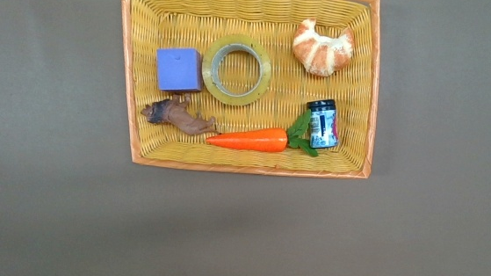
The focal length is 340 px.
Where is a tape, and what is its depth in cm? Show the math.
Pixel: (231, 43)
Edges: (236, 34), (236, 105)
Apparent size = 105 − 34 = 71 px
Physical size ≈ 10.9 cm
Depth = focal length × physical size ÷ apparent size = 340 × 10.9 ÷ 71 = 52.2 cm
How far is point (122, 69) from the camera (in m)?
0.593
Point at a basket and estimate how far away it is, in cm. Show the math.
Pixel: (167, 12)
Edges: (126, 71), (378, 86)
Apparent size = √((378 − 126)² + (86 − 71)²) = 252 px
Physical size ≈ 39.5 cm
Depth = focal length × physical size ÷ apparent size = 340 × 39.5 ÷ 252 = 53.3 cm
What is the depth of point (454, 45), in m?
0.585
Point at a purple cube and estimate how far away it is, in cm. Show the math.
Pixel: (178, 65)
Edges: (157, 70), (200, 70)
Apparent size = 200 − 157 = 43 px
Physical size ≈ 6.7 cm
Depth = focal length × physical size ÷ apparent size = 340 × 6.7 ÷ 43 = 53.0 cm
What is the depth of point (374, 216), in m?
0.634
